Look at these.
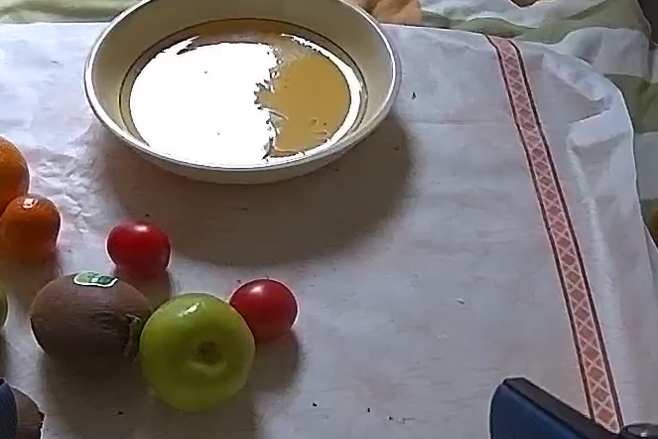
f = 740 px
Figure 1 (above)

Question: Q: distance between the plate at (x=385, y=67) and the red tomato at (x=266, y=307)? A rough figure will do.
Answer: Looks like 20 cm.

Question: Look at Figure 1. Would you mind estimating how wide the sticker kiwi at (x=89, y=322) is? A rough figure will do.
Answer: I'd estimate 6 cm.

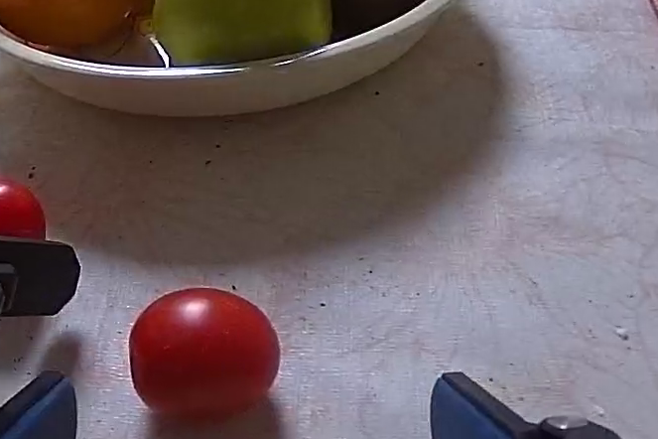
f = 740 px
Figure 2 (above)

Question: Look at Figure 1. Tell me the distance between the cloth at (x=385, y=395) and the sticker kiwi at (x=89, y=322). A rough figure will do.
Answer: Around 15 cm.

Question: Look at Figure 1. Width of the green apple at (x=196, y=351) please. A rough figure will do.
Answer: Approximately 5 cm.

